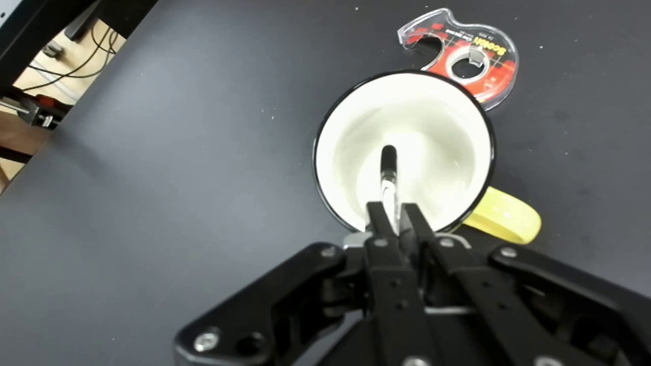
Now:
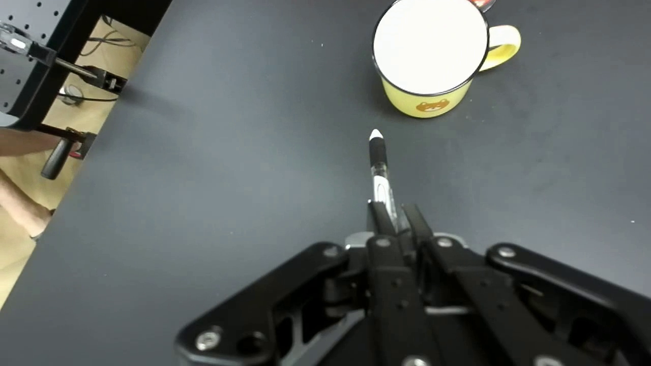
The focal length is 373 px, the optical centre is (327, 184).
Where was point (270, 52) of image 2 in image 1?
[212, 116]
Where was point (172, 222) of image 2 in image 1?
[55, 306]
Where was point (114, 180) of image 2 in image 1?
[14, 236]
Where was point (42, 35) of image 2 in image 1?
out of view
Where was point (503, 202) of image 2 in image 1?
out of view
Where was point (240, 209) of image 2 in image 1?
[130, 310]
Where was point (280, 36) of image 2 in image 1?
[228, 98]
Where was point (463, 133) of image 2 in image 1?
hidden
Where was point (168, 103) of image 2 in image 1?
[91, 156]
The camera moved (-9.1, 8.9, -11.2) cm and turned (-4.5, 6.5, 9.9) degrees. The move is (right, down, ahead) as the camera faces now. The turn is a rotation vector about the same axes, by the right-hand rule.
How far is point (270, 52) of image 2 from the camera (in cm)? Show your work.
Same point in image 1: (212, 116)
Lens distortion: small
Without the rotation = (212, 116) rotated by (4.5, -6.5, -9.9) degrees = (148, 108)
Shift in x = 148 − 270 = -122 px
Pixels from centre = 148 − 327 = -179 px
Depth = (focal length × move right − pixels from centre × move ahead) ÷ shift = (373 × (-9.1) − (-179) × (-11.2)) ÷ (-122) = (-3394.3 − 2004.8) ÷ (-122) = -5399.1 ÷ (-122) = 44.3 cm
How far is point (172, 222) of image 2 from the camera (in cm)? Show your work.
Same point in image 1: (55, 306)
Lens distortion: small
Without the rotation = (55, 306) rotated by (4.5, -6.5, -9.9) degrees = (19, 335)
Shift in x = 19 − 172 = -153 px
Pixels from centre = 19 − 327 = -308 px
Depth = (focal length × move right − pixels from centre × move ahead) ÷ shift = (373 × (-9.1) − (-308) × (-11.2)) ÷ (-153) = (-3394.3 − 3449.6) ÷ (-153) = -6843.9 ÷ (-153) = 44.7 cm
